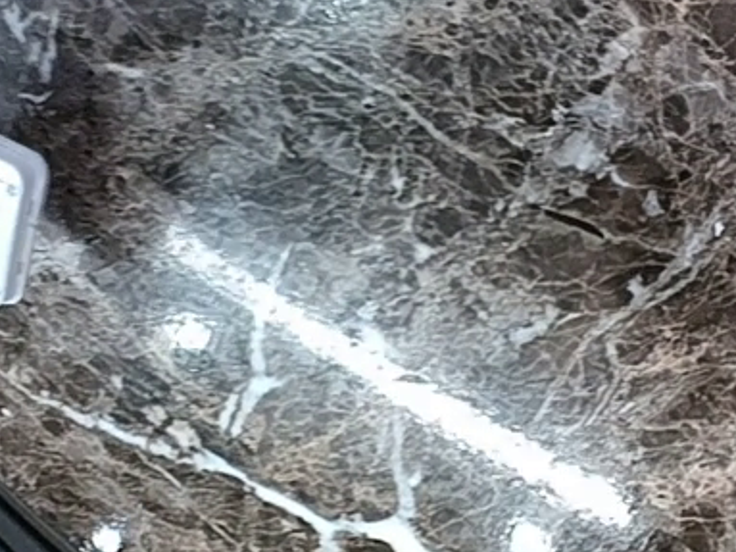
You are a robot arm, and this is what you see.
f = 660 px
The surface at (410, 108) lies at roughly 18 centimeters from the camera.
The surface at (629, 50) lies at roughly 16 centimeters from the camera.
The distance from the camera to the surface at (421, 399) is 19 centimeters.
